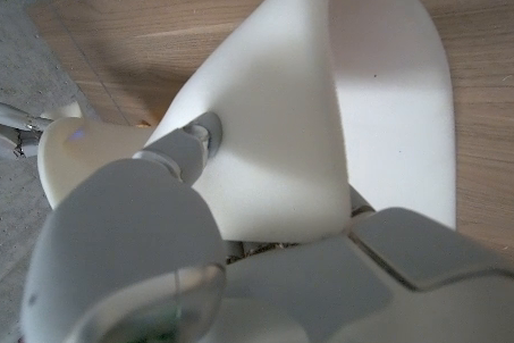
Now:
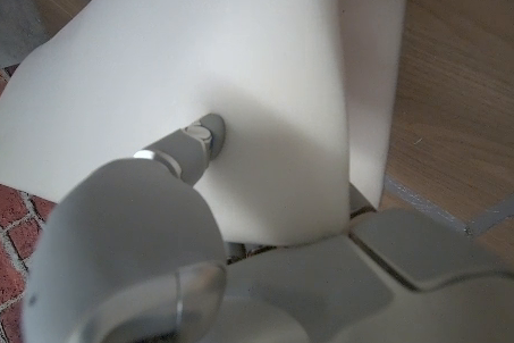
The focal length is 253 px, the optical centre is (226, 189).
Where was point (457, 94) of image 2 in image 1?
out of view
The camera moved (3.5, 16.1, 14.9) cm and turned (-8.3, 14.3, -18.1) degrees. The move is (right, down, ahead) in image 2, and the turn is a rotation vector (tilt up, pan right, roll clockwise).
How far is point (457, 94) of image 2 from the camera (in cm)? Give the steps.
Match in image 1: out of view, so can't triangulate
Depth by eye ≈ 23.1 cm
